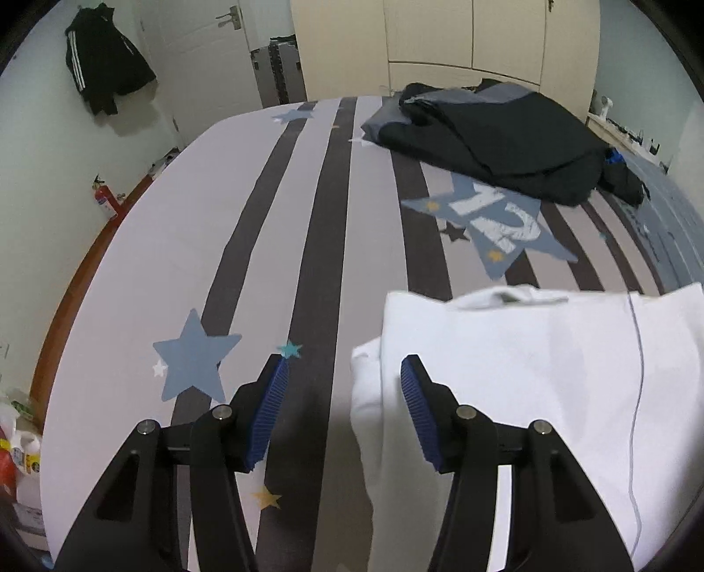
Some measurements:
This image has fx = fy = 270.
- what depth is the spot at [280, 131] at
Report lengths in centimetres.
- About 48.6 cm
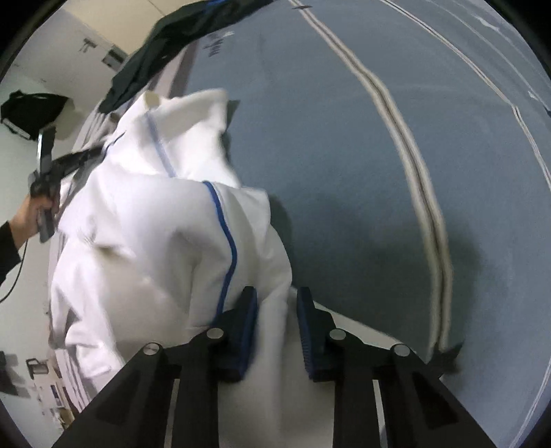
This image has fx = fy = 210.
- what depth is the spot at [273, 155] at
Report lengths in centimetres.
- About 15.1 cm
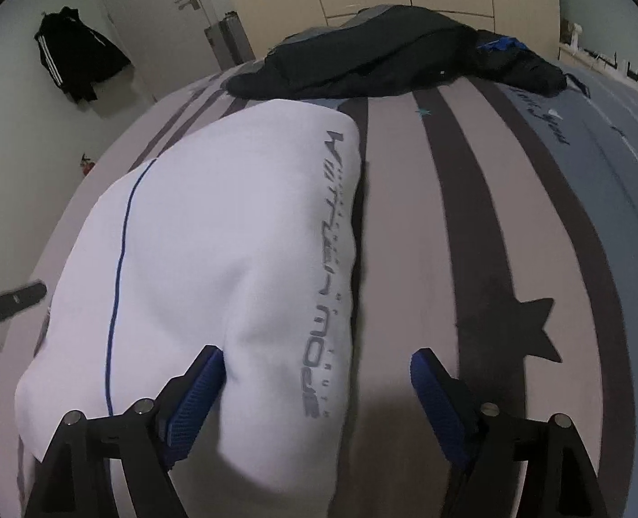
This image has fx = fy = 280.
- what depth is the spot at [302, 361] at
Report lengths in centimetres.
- About 10.3 cm
